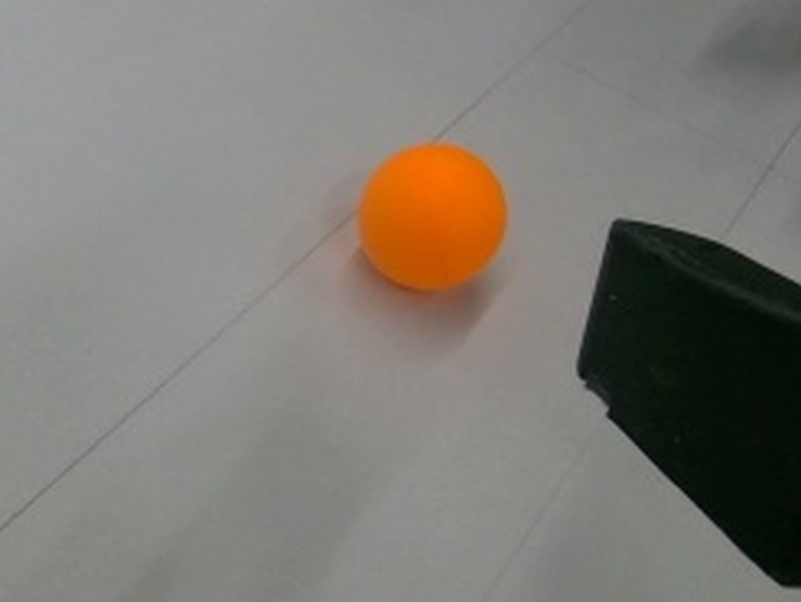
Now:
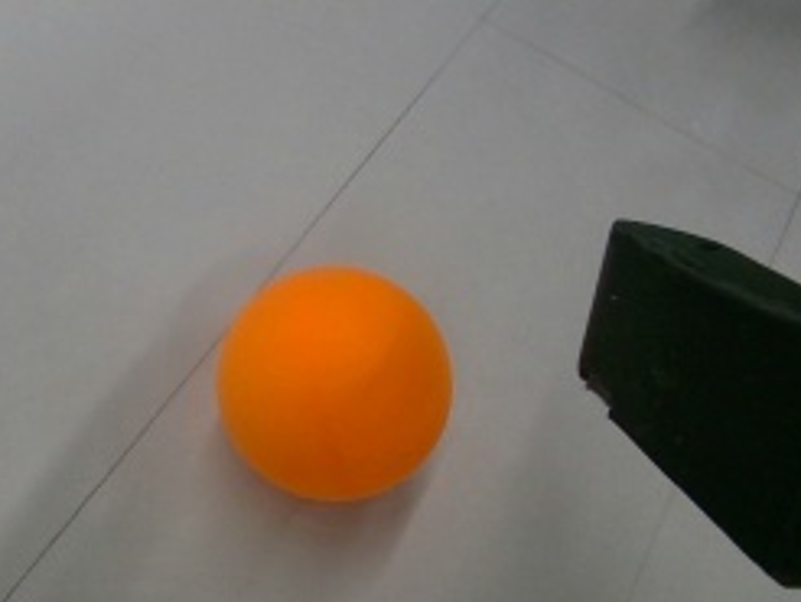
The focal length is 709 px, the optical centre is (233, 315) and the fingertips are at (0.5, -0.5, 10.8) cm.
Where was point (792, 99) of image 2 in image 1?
[770, 108]
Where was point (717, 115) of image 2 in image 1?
[710, 112]
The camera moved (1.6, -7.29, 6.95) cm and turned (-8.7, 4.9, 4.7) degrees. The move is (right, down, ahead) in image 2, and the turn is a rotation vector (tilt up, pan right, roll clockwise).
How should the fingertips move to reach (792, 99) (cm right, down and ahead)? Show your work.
Same point in image 1: (770, 108)
Lens distortion: small
With the camera's turn undone = (770, 108) rotated by (8.7, -4.9, -4.7) degrees = (686, -41)
Shift in y = -41 - 99 = -140 px
Pixels from centre = -41 - 315 = -356 px
Depth = (focal length * move down - pixels from centre * move ahead) / shift = (709 * (-7.29) - (-356) * 6.95) / (-140) = (-5168.61 - (-2474.2)) / (-140) = -2694.41 / (-140) = 19.2 cm
Right of the camera: about 15.3 cm
Down from the camera: about -6.0 cm
From the fingertips = (right, down, depth) - fingertips = (15.3, -6.0, 19.2) - (0.5, -0.5, 10.8) = (14.8, -5.5, 8.4) cm
Would closing now pinch that exact spot? no
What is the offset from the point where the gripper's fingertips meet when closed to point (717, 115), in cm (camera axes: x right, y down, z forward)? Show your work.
Same point in image 1: (710, 112)
Lens distortion: small
With the camera's turn undone = (710, 112) rotated by (8.7, -4.9, -4.7) degrees = (629, -34)
Shift in y = -34 - 115 = -149 px
Pixels from centre = -34 - 315 = -349 px
Depth = (focal length * move down - pixels from centre * move ahead) / shift = (709 * (-7.29) - (-349) * 6.95) / (-149) = (-5168.61 - (-2425.55)) / (-149) = -2743.06 / (-149) = 18.4 cm
Right of the camera: about 12.7 cm
Down from the camera: about -5.3 cm
From the fingertips = (right, down, depth) - fingertips = (12.7, -5.3, 18.4) - (0.5, -0.5, 10.8) = (12.2, -4.8, 7.6) cm
Would closing now pinch that exact spot? no
